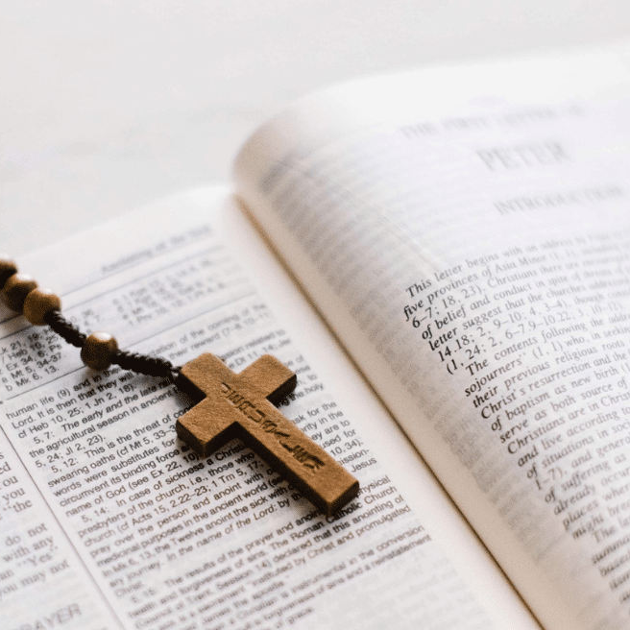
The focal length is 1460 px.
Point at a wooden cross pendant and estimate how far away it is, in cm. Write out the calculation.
Location: (259, 424)
Endpoints: (184, 365), (353, 498)
Size in the image = √((353 − 184)² + (498 − 365)²) = 215 px
True size ≈ 3.7 cm
Distance from the camera = focal length × true size / size in the image = 1460 × 3.7 / 215 = 25.1 cm
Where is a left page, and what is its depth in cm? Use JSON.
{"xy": [110, 597], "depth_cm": 24.0}
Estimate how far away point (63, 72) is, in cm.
33.1
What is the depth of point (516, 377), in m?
0.253
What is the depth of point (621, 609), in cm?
23.8
